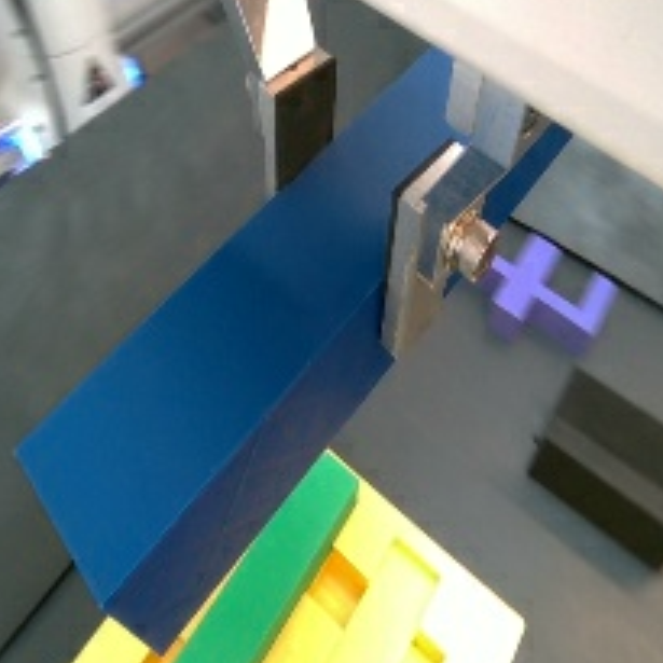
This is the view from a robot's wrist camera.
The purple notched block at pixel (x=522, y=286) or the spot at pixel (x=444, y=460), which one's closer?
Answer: spot at pixel (x=444, y=460)
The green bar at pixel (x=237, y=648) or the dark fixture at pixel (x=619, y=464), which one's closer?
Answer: green bar
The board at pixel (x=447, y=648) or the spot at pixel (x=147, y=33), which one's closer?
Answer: board at pixel (x=447, y=648)
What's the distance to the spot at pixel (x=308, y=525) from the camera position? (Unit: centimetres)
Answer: 34.4
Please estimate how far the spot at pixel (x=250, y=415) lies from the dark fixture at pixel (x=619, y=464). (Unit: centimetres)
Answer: 44.3
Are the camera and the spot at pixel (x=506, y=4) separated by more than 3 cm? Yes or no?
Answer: Yes
